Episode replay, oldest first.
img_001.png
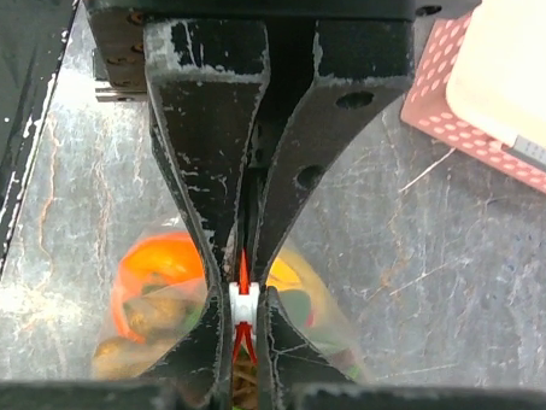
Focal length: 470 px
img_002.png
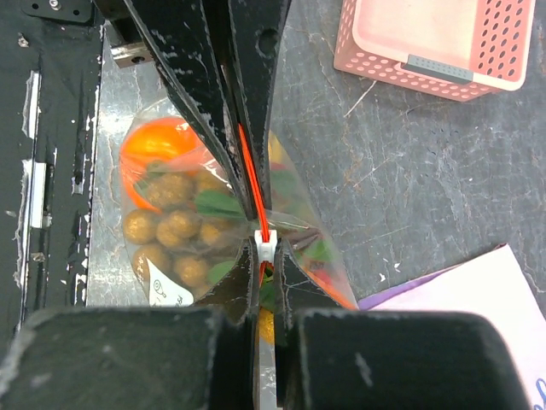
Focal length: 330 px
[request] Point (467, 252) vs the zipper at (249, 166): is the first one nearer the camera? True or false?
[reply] False
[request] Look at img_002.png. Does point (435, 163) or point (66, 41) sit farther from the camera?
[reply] Point (435, 163)
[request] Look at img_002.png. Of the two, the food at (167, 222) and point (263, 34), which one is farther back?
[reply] The food at (167, 222)
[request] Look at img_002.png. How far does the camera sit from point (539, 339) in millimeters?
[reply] 434 millimetres
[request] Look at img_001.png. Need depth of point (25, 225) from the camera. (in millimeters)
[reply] 336 millimetres
